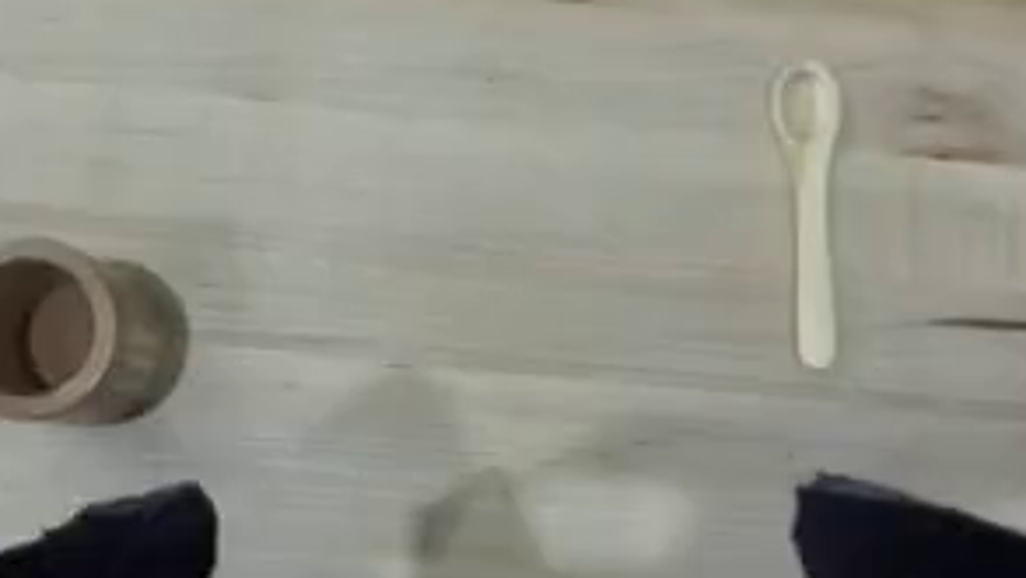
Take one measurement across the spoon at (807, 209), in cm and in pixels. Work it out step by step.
Physical size ≈ 11.1 cm
Edges: (807, 64), (807, 366)
Apparent size = 366 - 64 = 302 px
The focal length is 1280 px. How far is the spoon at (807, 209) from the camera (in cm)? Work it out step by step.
Distance from the camera = focal length * physical size / apparent size = 1280 * 11.1 / 302 = 47.0 cm
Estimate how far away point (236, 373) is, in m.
0.464
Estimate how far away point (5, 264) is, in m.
0.408
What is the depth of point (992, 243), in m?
0.465
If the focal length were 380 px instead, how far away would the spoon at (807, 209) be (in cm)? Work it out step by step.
Distance from the camera = focal length * physical size / apparent size = 380 * 11.1 / 302 = 14.0 cm
